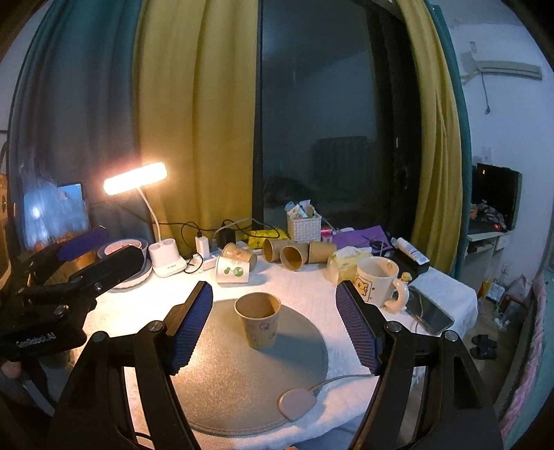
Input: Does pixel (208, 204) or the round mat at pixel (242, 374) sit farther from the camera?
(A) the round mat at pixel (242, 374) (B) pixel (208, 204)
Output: (B)
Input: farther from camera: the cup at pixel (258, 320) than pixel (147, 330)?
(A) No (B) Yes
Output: (B)
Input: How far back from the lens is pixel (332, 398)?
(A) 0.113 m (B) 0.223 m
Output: (B)
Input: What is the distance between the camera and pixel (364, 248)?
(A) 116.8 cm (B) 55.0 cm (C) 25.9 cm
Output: (B)
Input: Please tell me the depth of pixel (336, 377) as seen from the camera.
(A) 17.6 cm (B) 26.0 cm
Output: (B)
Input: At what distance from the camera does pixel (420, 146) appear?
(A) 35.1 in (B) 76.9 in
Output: (A)
